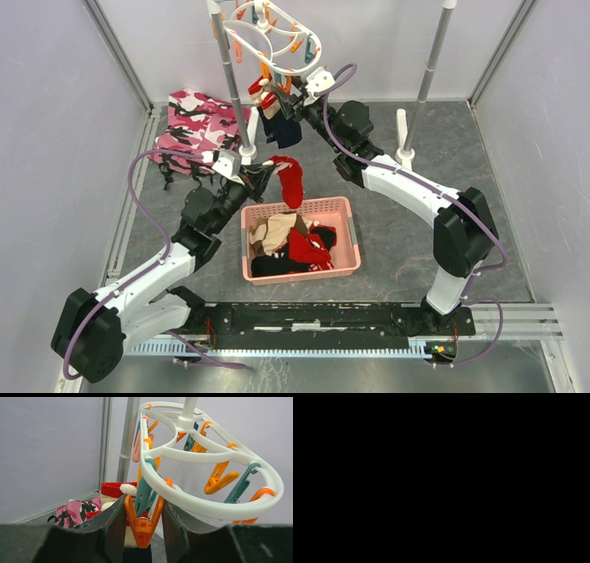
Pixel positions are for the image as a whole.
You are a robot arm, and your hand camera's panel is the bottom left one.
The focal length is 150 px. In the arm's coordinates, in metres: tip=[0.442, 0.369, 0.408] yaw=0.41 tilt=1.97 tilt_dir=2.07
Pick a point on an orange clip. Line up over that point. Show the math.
Orange clip: at (142, 529)
Where the gripper would land: (144, 497)
Error right in the image ~ 0.002 m
Error up in the image ~ -0.026 m
Image right, in the arm's axes = (cos(yaw), sin(yaw)) = (cos(0.41), sin(0.41)) = (0.917, 0.399)
Image up, in the arm's axes = (-sin(yaw), cos(yaw)) = (-0.399, 0.917)
Move = error right * image right + error up * image up = 0.002 * (0.917, 0.399) + (-0.026) * (-0.399, 0.917) = (0.012, -0.023) m
Goal = tip + move = (0.442, 0.369) + (0.012, -0.023) = (0.454, 0.346) m
Length of the move = sqrt(0.012**2 + (-0.023)**2) = 0.026 m
Lined up before moving (within 0.02 m)? 0.026 >= 0.02, so no
